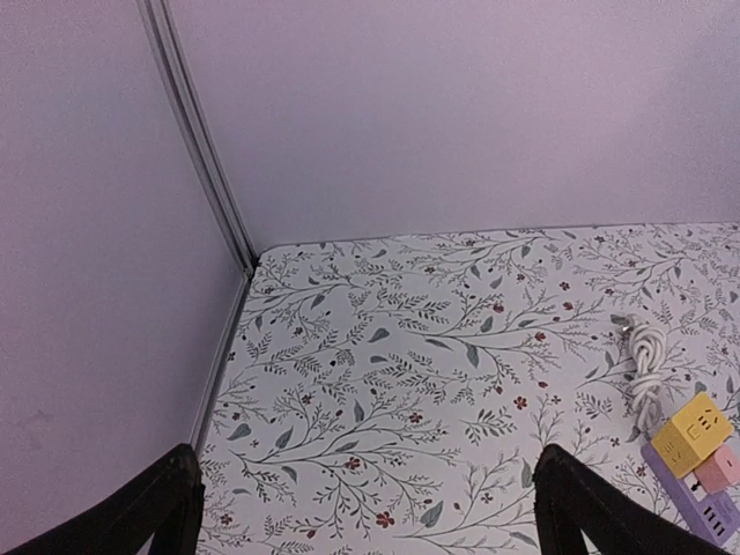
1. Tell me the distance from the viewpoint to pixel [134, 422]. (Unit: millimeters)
385
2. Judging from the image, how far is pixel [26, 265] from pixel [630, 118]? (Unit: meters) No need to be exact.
0.78
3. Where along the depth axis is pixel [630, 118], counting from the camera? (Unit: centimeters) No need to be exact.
48
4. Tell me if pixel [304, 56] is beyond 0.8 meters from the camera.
No
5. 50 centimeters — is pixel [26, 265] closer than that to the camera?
Yes
